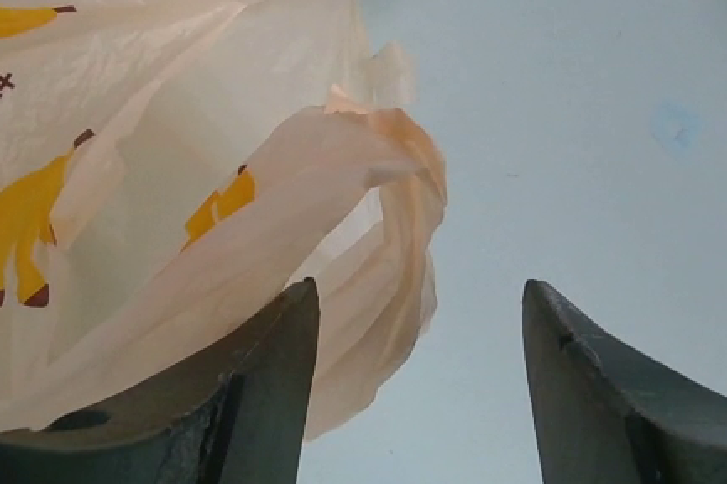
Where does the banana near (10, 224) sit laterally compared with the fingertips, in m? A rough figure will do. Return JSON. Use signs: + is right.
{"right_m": -0.14}
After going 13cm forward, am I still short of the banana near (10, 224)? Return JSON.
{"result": false}
